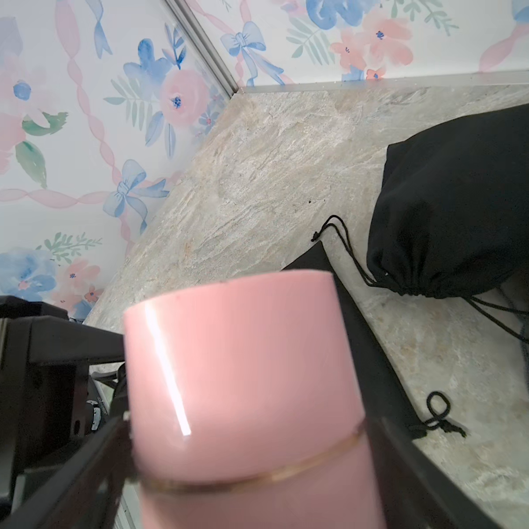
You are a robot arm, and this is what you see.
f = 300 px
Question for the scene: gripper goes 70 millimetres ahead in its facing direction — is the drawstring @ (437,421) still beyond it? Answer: Yes
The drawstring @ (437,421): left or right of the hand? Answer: Right, judging by the image.
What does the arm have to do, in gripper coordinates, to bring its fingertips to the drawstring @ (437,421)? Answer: It's 186 millimetres right, 180 millimetres down and 142 millimetres forward.
